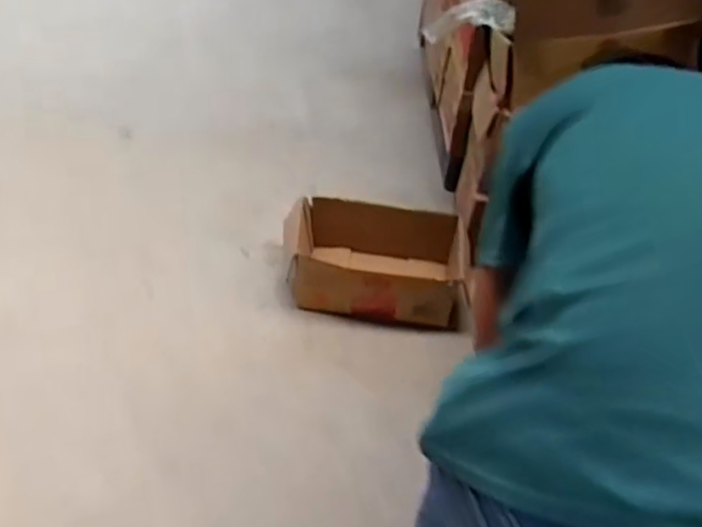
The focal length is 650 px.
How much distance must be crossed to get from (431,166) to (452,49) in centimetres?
39.8

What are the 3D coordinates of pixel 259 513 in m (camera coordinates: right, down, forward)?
(-0.174, 0.477, 1.245)

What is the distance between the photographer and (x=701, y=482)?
1.338ft

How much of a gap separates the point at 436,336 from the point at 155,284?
755mm

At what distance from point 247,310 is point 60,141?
3.020ft

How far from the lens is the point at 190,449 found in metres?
1.417

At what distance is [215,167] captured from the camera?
2061 millimetres

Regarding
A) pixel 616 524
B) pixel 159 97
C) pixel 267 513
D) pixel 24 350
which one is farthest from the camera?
pixel 159 97

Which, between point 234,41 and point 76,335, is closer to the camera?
point 76,335

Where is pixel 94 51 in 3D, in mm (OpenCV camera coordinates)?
(-945, -783, 2425)

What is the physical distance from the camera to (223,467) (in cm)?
136.6

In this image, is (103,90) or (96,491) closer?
(96,491)

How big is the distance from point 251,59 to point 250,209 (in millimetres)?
717

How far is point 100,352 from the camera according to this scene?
1.595m

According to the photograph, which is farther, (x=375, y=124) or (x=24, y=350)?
(x=375, y=124)

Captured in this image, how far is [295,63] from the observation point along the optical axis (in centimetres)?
234.2

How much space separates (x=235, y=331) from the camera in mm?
1650

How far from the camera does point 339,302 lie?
1.670m

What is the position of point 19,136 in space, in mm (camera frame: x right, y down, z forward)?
(-1038, -398, 2075)

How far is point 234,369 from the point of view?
5.185 ft

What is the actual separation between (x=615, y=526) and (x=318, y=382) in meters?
1.168

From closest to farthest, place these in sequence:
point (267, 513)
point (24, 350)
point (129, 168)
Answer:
point (267, 513)
point (24, 350)
point (129, 168)

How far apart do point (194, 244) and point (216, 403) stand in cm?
50.1
